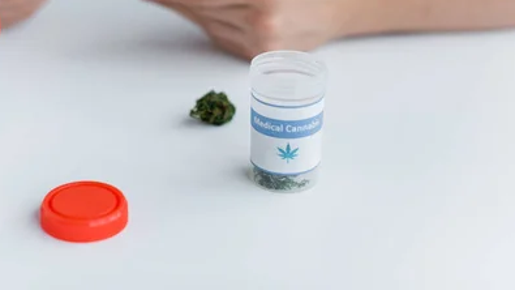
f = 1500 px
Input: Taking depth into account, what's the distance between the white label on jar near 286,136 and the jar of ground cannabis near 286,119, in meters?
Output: Around 0.009 meters
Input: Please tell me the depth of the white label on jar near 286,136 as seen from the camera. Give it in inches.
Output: Around 29.9 inches
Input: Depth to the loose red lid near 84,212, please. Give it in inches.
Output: Around 29.0 inches
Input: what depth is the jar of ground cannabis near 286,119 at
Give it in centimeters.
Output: Around 75.8 centimeters
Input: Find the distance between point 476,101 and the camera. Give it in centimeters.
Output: Around 86.3 centimeters
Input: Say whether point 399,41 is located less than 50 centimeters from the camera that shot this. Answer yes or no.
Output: No
